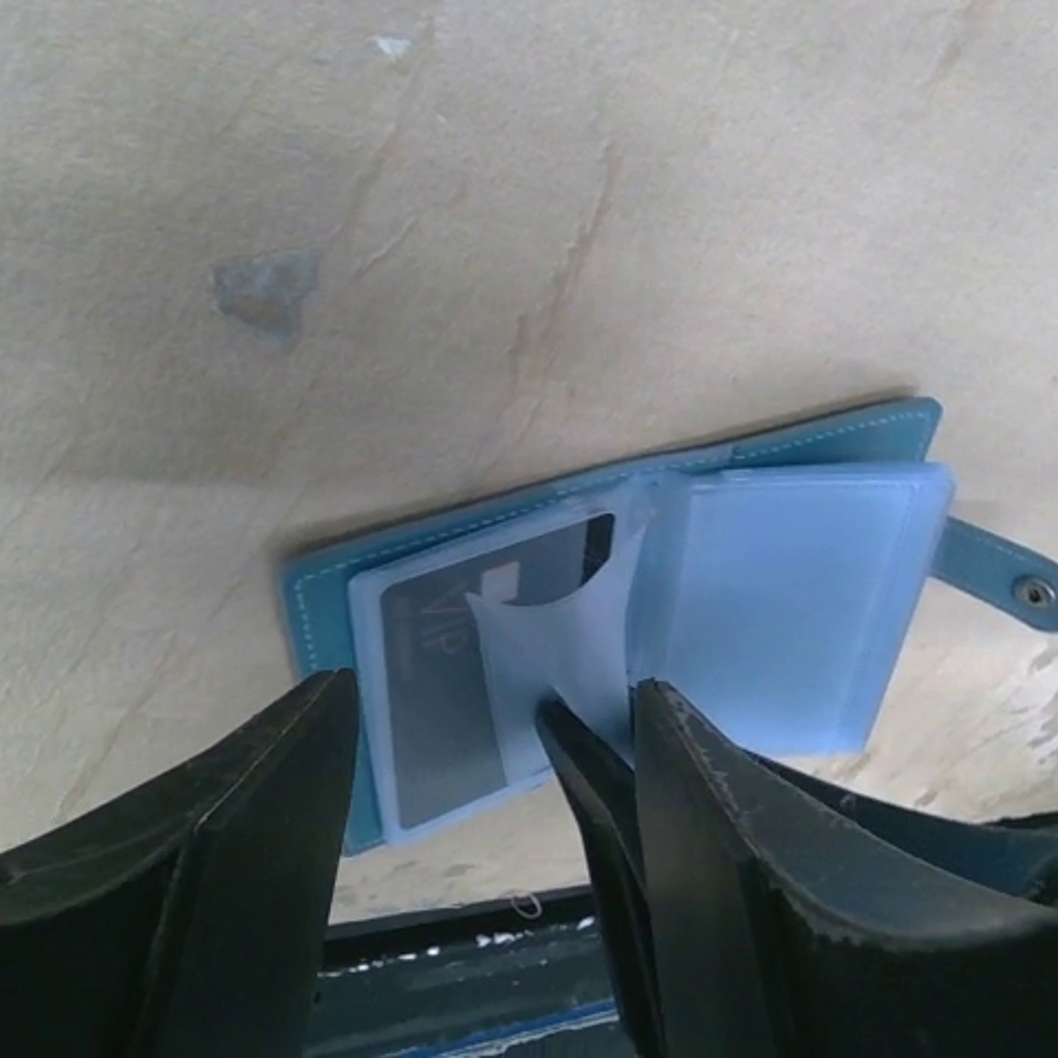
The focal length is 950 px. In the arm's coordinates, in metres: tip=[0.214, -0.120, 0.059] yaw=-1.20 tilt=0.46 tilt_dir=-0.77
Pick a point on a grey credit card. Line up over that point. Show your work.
Grey credit card: pixel (448, 765)
Where the gripper would land: (391, 513)
Error right in the picture ≈ 0.007 m
Error up in the picture ≈ -0.076 m
Picture right, in the arm's axes = (cos(yaw), sin(yaw)) = (cos(-1.20), sin(-1.20)) = (0.362, -0.932)
Picture up, in the arm's axes = (-sin(yaw), cos(yaw)) = (0.932, 0.362)
Move = error right × picture right + error up × picture up = 0.007 × (0.362, -0.932) + (-0.076) × (0.932, 0.362) = (-0.068, -0.034) m
New position = tip + move = (0.214, -0.120) + (-0.068, -0.034) = (0.146, -0.154) m
Length of the move = √((-0.068)² + (-0.034)²) = 0.076 m
Lined up to begin with (within 0.02 m)? 0.076 ≥ 0.02, so no
